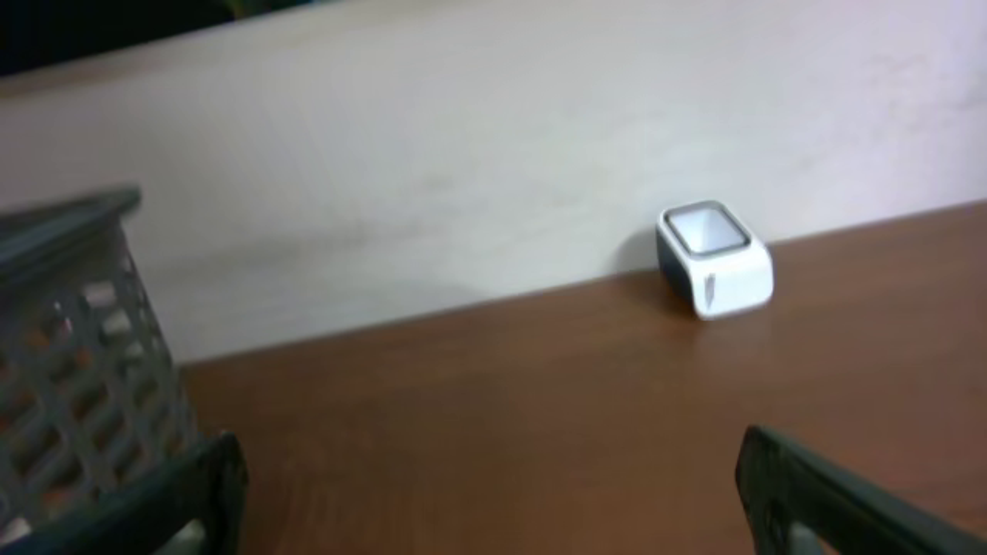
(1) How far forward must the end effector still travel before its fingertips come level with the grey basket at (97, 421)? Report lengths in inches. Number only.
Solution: 5.2
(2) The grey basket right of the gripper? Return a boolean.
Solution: false
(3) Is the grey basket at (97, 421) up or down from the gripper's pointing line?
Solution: down
